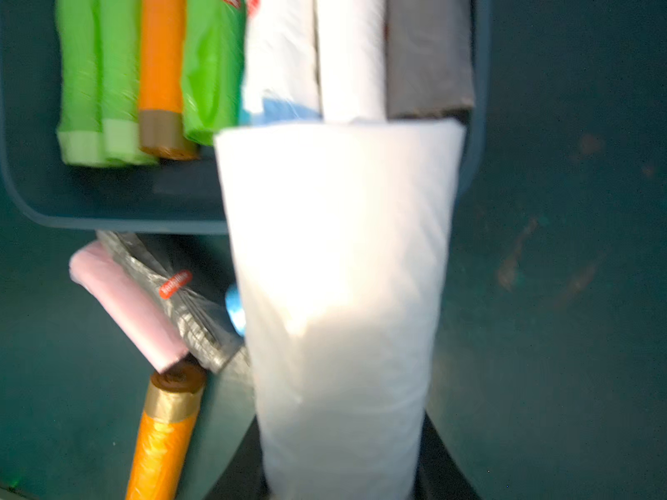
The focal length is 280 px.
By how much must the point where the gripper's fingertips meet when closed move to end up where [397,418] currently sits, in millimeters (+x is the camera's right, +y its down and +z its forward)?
(12, -14, -35)

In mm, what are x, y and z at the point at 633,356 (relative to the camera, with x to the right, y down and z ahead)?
(221, 73, 217)

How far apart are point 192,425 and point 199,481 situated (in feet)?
0.23

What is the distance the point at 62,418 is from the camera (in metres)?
0.31

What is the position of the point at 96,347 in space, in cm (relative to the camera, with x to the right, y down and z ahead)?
(-25.2, 9.6, 29.2)

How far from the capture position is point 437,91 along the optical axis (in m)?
0.14

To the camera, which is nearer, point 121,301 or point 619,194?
point 619,194

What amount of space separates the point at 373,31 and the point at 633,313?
10.19 inches

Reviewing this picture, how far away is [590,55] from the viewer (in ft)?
0.67

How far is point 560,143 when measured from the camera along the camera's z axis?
212 mm

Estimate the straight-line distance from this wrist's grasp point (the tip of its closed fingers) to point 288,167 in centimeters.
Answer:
7.9

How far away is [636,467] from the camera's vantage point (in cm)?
22.3

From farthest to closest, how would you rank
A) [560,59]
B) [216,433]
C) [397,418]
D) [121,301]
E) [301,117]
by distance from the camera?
1. [216,433]
2. [121,301]
3. [560,59]
4. [301,117]
5. [397,418]

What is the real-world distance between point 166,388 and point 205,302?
0.270ft

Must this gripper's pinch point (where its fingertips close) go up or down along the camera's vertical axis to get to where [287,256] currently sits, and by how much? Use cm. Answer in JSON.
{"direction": "up", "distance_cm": 4.7}

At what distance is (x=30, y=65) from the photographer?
21.2cm

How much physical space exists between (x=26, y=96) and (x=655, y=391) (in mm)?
526

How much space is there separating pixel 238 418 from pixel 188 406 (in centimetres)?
5.0

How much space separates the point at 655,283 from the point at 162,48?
1.313 feet

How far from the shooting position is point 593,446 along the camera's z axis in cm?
22.6

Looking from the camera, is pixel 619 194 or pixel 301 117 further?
pixel 619 194

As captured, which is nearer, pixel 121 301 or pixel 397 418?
pixel 397 418

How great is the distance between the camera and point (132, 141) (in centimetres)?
22.3

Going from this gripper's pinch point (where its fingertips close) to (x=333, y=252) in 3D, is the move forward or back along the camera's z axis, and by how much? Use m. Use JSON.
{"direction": "back", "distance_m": 0.047}

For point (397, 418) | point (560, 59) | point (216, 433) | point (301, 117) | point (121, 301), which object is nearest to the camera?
point (397, 418)

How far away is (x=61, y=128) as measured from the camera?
0.23m

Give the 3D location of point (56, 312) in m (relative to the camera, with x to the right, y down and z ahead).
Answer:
(-0.301, 0.063, 0.296)
